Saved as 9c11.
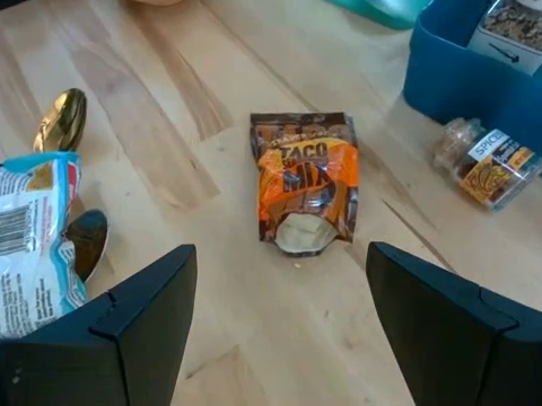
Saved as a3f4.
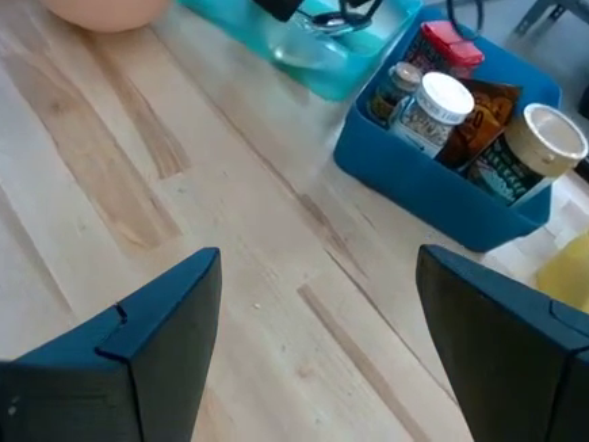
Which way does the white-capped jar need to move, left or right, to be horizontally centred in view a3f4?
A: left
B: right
A
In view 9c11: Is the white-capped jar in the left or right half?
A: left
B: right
B
